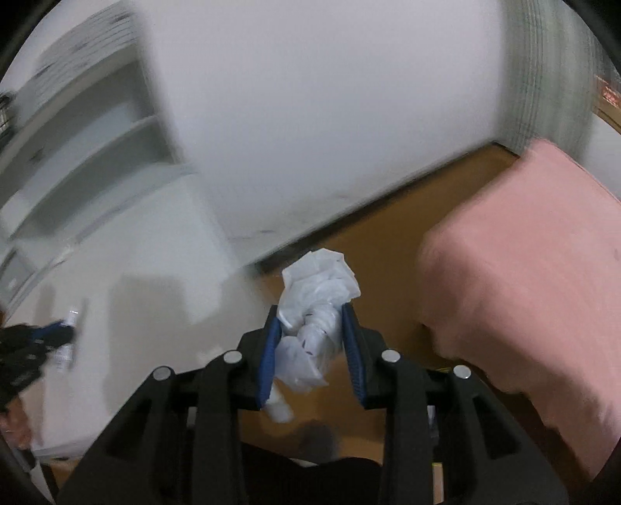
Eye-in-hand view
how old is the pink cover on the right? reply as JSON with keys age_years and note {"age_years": null, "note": "can't tell the age from a photo"}
Give me the depth of pixel (180, 312). 18.3 cm
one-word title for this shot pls Grasped
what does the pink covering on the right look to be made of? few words Soft woven fabric, by the look
The white wall @ (310, 116) closer than the brown floor @ (360, 248)? Yes or no? yes
